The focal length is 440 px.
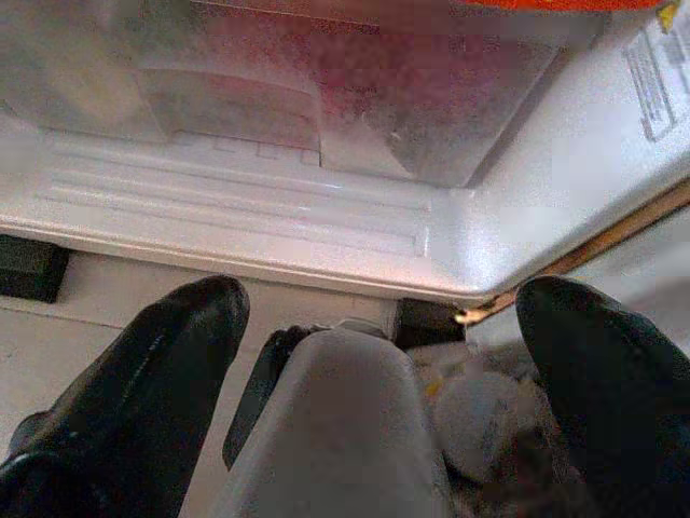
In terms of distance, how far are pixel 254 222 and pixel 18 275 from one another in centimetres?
29.1

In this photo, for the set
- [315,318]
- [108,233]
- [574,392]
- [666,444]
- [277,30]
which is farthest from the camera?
[315,318]

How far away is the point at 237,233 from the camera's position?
0.463m

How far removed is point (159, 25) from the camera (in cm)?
31.7

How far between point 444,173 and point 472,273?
107mm

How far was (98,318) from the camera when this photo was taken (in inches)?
20.64

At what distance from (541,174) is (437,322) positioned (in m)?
0.217

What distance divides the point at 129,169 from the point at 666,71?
1.565 ft

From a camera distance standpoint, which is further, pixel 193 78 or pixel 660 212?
pixel 193 78

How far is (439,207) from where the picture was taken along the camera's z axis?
47.6 cm

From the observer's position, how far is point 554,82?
0.317 meters

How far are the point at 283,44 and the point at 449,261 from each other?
26.3 cm

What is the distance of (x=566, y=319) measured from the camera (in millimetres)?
85

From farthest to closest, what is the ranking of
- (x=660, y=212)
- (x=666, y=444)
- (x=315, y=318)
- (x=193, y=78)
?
(x=315, y=318) > (x=193, y=78) > (x=660, y=212) > (x=666, y=444)

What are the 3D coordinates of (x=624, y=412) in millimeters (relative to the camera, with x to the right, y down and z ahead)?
(42, 24, 68)

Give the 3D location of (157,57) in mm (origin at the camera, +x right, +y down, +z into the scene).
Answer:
(-156, -159, 353)

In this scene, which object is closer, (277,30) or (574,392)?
(574,392)

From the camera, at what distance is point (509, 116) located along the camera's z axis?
352mm

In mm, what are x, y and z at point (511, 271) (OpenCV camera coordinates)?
(146, 16, 396)

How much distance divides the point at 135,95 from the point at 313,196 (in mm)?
196

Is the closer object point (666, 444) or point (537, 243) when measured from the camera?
point (666, 444)

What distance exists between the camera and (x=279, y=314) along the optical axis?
0.526 meters

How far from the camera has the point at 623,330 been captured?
7.2 centimetres
